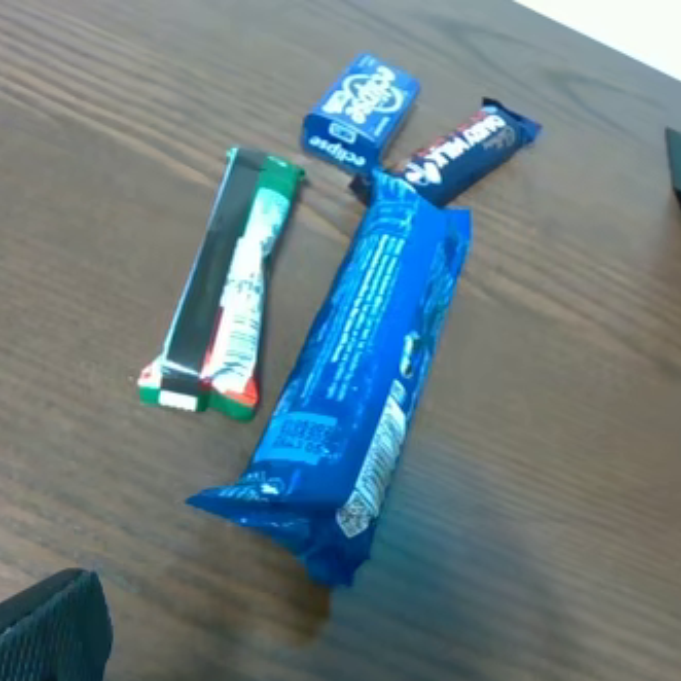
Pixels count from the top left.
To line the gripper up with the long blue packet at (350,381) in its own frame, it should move 17mm left and 21mm down.
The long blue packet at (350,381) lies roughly 116mm from the fingertips.
